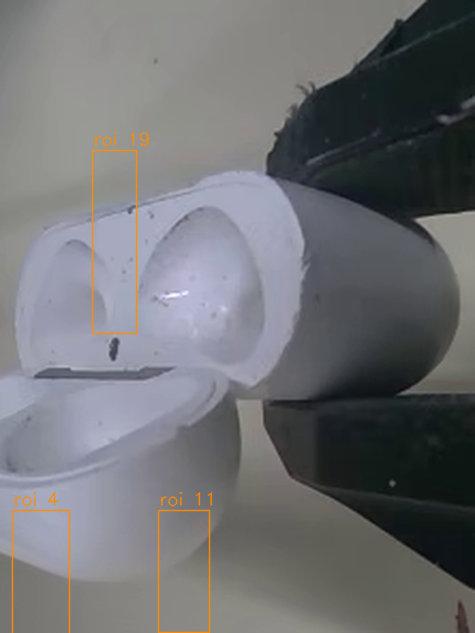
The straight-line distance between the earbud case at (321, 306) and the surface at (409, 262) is 13 mm.
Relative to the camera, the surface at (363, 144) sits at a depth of 72 mm.
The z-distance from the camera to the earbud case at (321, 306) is 71 mm.
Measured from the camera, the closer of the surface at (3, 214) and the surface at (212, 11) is the surface at (212, 11).
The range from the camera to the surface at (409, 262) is 79 mm.
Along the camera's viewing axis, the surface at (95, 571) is 75 mm out.
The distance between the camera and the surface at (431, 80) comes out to 67 mm.
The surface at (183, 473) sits 77 mm from the camera.
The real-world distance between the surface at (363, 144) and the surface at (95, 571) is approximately 45 mm.
